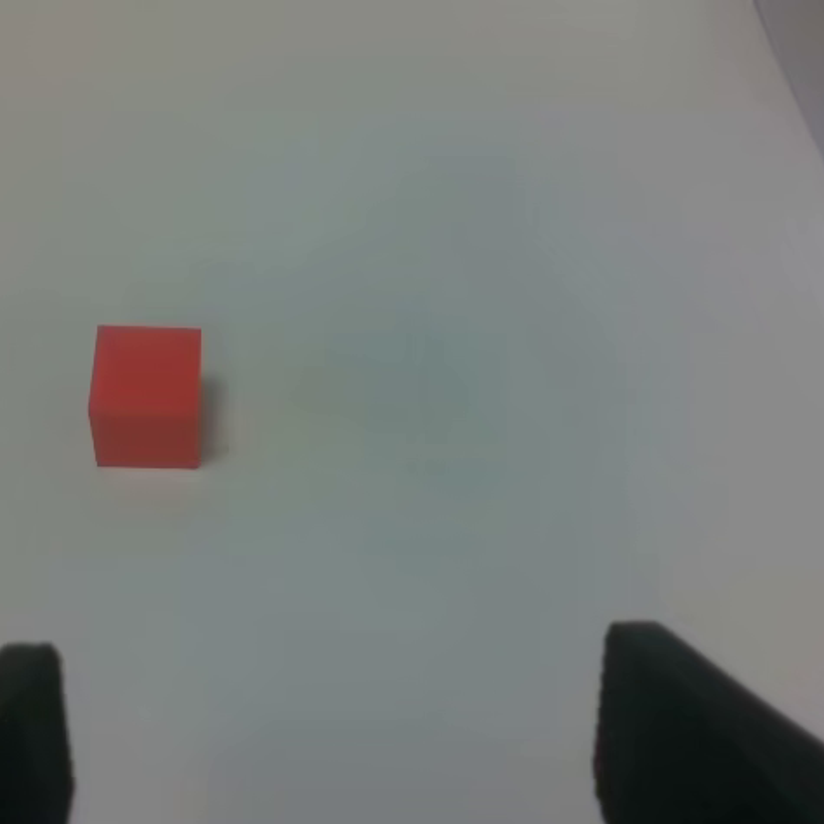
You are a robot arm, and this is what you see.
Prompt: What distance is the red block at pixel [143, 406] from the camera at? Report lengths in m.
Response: 0.384

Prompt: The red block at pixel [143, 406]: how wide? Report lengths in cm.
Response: 3.9

